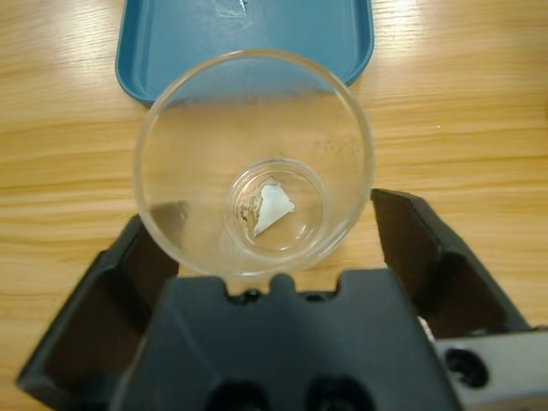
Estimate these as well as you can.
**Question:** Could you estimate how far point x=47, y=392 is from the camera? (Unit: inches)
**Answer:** 1.9 inches.

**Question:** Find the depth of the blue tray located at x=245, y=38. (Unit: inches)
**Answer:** 7.0 inches.

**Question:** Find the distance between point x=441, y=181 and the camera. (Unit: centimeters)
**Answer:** 15.0 centimeters.

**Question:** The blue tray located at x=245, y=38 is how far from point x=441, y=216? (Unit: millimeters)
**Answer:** 174 millimeters.

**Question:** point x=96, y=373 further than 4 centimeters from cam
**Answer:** Yes.

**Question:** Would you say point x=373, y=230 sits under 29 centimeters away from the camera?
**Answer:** Yes.

